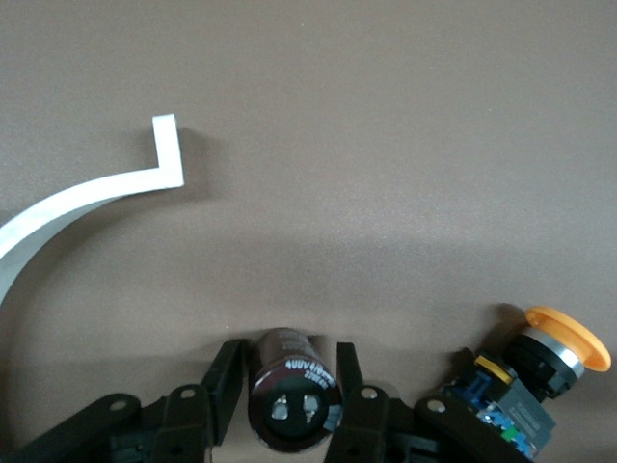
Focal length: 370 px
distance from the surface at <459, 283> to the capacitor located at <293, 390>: 10.1 centimeters
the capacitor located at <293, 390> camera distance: 11.9 centimeters
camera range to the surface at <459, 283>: 17.9 centimeters
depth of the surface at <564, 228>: 19.4 centimeters
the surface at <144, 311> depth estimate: 14.5 centimeters
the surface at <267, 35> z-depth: 15.6 centimeters
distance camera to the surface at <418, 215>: 17.4 centimeters
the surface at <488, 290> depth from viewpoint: 18.3 centimeters
